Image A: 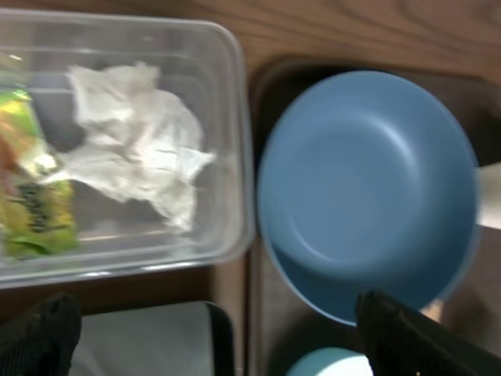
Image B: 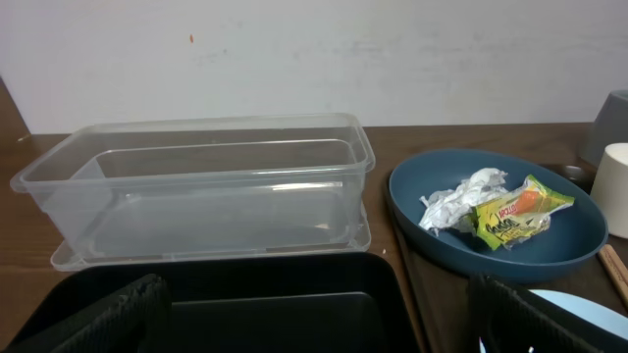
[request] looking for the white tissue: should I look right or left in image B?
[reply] Right.
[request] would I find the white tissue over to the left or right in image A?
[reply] Left.
